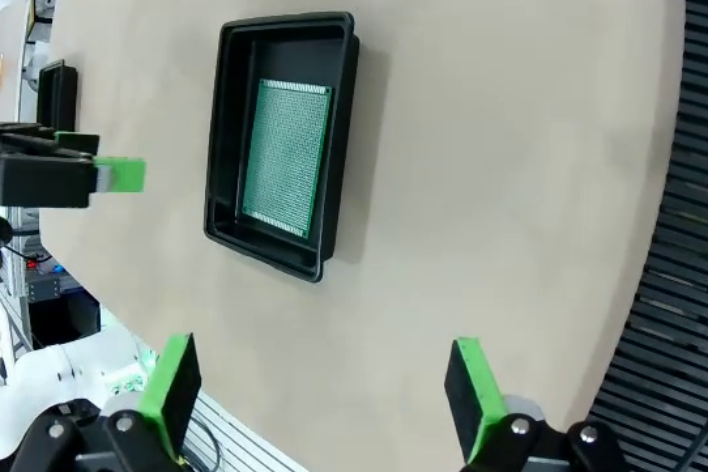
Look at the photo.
**Question:** So how long's the black ESD tray at (311, 47)? Tell me briefly.
**Answer:** Roughly 190 millimeters at its longest.

**Question:** depth from camera for the black ESD tray at (311, 47)
Tell me briefly.
**Answer:** Roughly 352 millimeters.

**Question:** Please estimate how far the black ESD tray at (311, 47) lies from the long black ribbed rack at (665, 377). Tell me briefly.
**Answer:** It comes to 332 millimeters.

**Question:** Camera-to-long black ribbed rack at (665, 377) range? Tell me briefly.
**Answer:** Depth: 191 millimeters.

